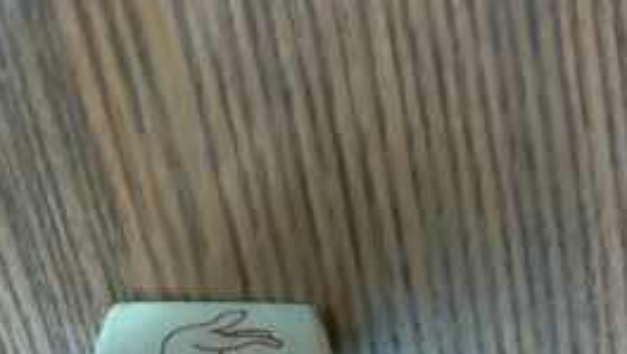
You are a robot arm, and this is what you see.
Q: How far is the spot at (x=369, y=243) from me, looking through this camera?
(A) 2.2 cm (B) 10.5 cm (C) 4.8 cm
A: (B) 10.5 cm
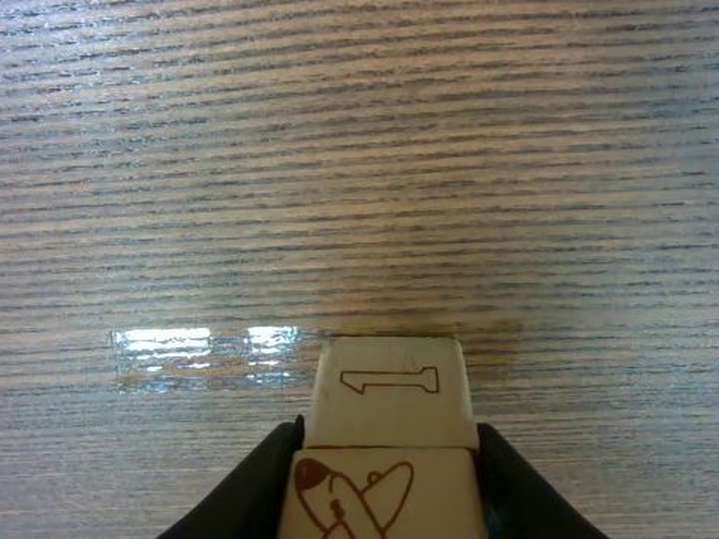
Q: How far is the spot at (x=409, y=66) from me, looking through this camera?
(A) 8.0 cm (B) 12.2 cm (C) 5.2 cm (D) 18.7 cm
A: (A) 8.0 cm
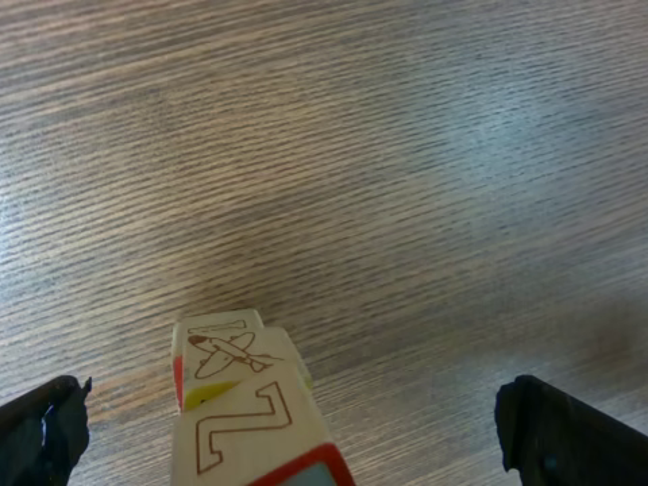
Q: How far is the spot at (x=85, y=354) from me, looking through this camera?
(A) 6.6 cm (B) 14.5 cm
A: (B) 14.5 cm
